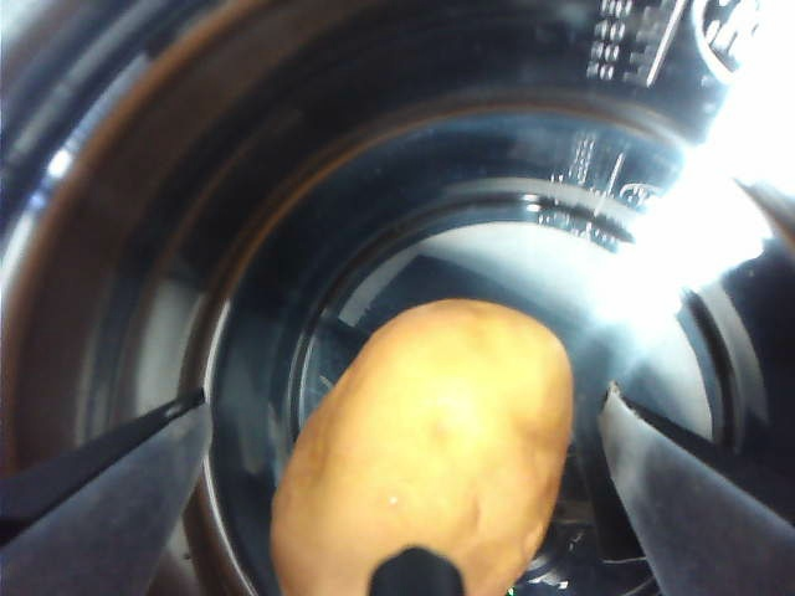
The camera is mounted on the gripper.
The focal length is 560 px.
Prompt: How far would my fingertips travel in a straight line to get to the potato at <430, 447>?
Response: 0.026 metres.

